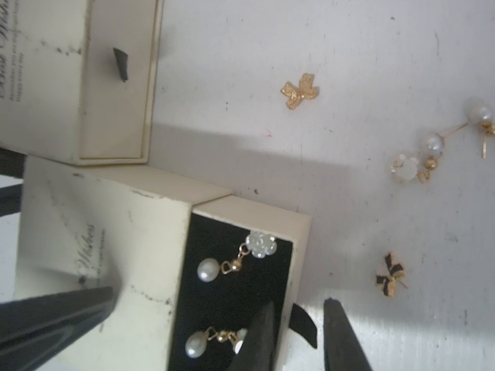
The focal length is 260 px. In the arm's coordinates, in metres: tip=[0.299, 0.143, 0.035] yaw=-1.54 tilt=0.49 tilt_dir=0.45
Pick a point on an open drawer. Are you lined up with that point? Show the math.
Open drawer: at (295, 239)
Spot straight below the gripper: (289, 309)
Error right in the image ≈ 0.003 m
Error up in the image ≈ 0.028 m
Image right, in the arm's axes = (cos(yaw), sin(yaw)) = (cos(-1.54), sin(-1.54)) = (0.031, -1.000)
Image up, in the arm's axes = (-sin(yaw), cos(yaw)) = (1.000, 0.031)
Move = error right × image right + error up × image up = 0.003 × (0.031, -1.000) + 0.028 × (1.000, 0.031) = (0.028, -0.002) m
Goal = tip + move = (0.299, 0.143) + (0.028, -0.002) = (0.327, 0.141) m
Length of the move = √(0.028² + (-0.002)²) = 0.028 m
Lined up (within 0.02 m)? 0.028 ≥ 0.02, so no
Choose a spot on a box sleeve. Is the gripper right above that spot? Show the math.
Box sleeve: at (104, 226)
Spot straight below the gripper: (289, 309)
Error right in the image ≈ -0.070 m
Error up in the image ≈ 0.028 m
Image right, in the arm's axes = (cos(yaw), sin(yaw)) = (cos(-1.54), sin(-1.54)) = (0.031, -1.000)
Image up, in the arm's axes = (-sin(yaw), cos(yaw)) = (1.000, 0.031)
Move = error right × image right + error up × image up = -0.070 × (0.031, -1.000) + 0.028 × (1.000, 0.031) = (0.026, 0.071) m
Goal = tip + move = (0.299, 0.143) + (0.026, 0.071) = (0.325, 0.214) m
Length of the move = √(0.026² + 0.071²) = 0.076 m
Lined up (within 0.02 m)? 0.076 ≥ 0.02, so no
